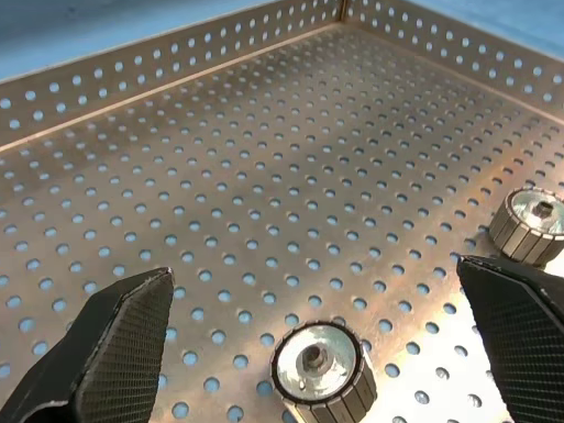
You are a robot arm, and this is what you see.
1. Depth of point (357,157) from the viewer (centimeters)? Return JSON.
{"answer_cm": 28.9}
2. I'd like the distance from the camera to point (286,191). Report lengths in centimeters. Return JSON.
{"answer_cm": 26.2}
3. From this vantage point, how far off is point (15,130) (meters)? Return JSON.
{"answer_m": 0.270}
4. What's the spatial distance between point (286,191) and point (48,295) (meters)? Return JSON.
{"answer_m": 0.138}
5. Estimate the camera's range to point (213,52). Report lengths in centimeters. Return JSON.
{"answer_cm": 34.1}
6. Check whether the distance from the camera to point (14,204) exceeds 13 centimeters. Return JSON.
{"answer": true}
